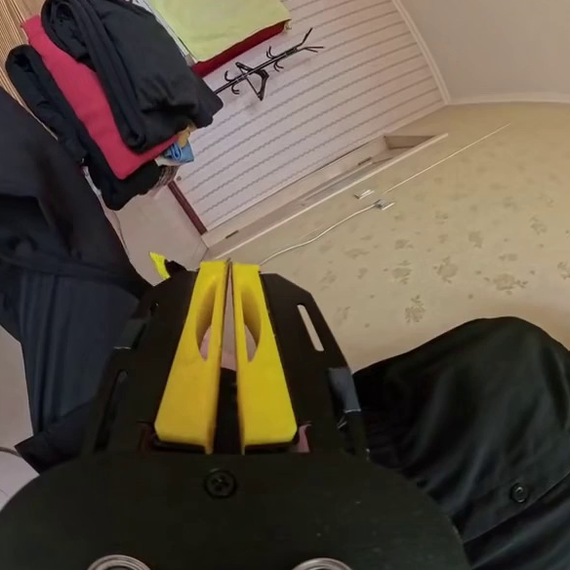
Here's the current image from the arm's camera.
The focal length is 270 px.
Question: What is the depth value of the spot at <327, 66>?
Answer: 208 centimetres

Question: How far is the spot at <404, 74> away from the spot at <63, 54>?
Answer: 303 centimetres

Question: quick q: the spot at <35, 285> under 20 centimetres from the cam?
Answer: no

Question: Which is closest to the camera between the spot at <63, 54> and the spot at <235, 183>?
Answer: the spot at <63, 54>

